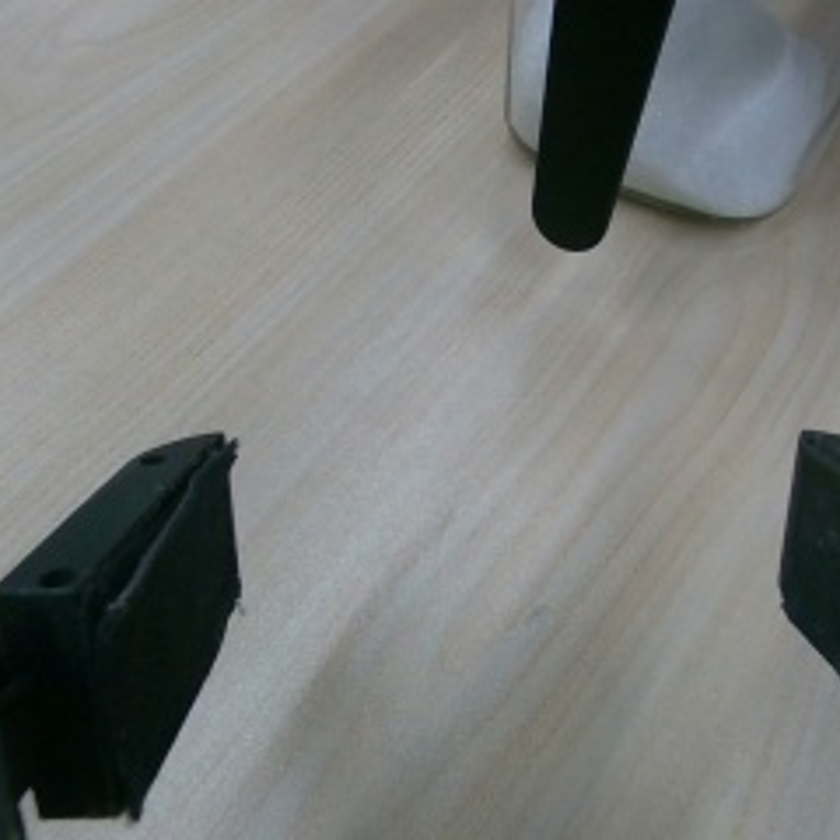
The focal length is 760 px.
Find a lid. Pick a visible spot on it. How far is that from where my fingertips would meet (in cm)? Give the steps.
Where the fingertips would meet: pixel (516, 470), depth ≈ 11.4 cm
Lid: pixel (596, 113), depth ≈ 12.5 cm
Ahead = object depth - fingertip depth = 12.5 - 11.4 = 1.1 cm
Right of the fingertips ≈ 1.4 cm
Down from the fingertips ≈ -5.8 cm
Distance = sqrt(ahead^2 + right^2 + down^2) = sqrt(1.1^2 + 1.4^2 + (-5.8)^2) = 6.1 cm
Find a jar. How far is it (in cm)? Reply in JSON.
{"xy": [740, 106], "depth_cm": 18.7}
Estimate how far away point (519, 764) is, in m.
0.120
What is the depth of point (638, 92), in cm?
12.2
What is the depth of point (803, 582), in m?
0.096
